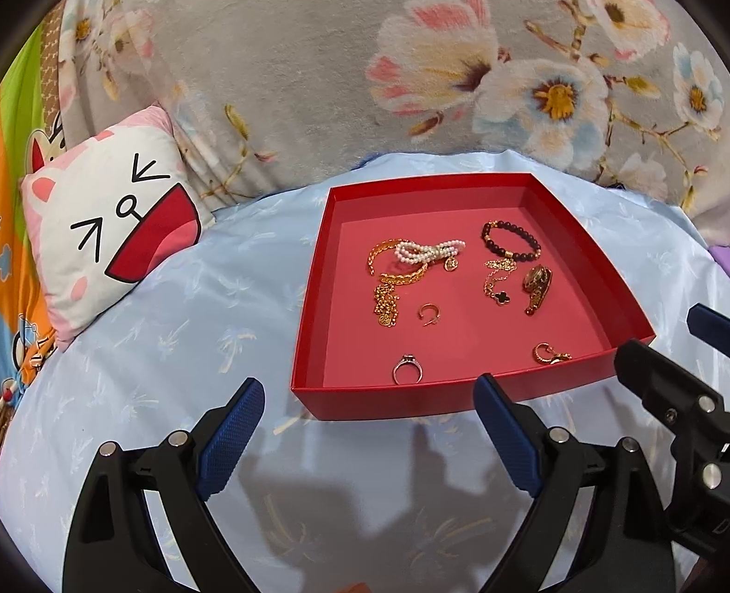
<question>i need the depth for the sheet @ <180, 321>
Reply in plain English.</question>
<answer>27.0 cm or so.</answer>
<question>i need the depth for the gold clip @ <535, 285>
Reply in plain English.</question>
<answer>21.4 cm or so.</answer>
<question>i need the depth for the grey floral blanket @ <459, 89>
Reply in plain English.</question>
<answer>28.8 cm or so.</answer>
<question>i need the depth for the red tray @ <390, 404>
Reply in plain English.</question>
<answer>14.9 cm or so.</answer>
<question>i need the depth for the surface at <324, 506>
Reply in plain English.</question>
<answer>12.8 cm or so.</answer>
